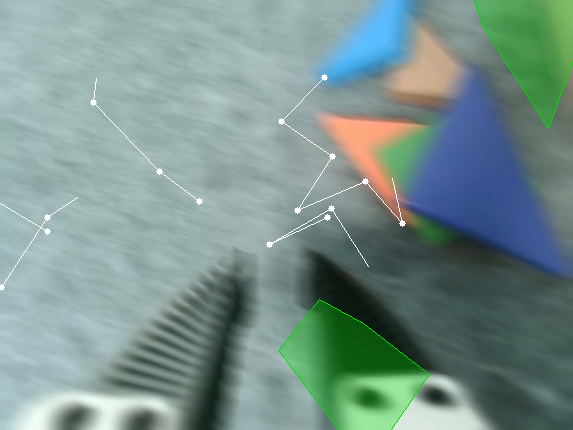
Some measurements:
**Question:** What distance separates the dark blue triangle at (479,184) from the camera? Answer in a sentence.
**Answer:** The distance from the camera to the dark blue triangle at (479,184) is 4.5 in.

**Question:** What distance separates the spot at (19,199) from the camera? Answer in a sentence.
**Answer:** The depth at the spot at (19,199) is 7.9 in.

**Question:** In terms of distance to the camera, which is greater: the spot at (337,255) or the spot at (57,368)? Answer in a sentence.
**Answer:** In this photo, of the spot at (337,255) and the spot at (57,368), the more distant one is the spot at (57,368).

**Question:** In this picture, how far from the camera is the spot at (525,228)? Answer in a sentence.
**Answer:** The z-distance from the camera to the spot at (525,228) is 4.3 in.

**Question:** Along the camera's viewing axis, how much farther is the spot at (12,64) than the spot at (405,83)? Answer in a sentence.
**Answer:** The depth gap between the spot at (405,83) and the farther spot at (12,64) is 2.9 in.

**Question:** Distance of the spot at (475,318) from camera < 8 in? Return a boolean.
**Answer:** True

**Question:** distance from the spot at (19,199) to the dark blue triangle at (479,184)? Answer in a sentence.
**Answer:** Taking depth into account, the spot at (19,199) and the dark blue triangle at (479,184) are 8.1 in apart.

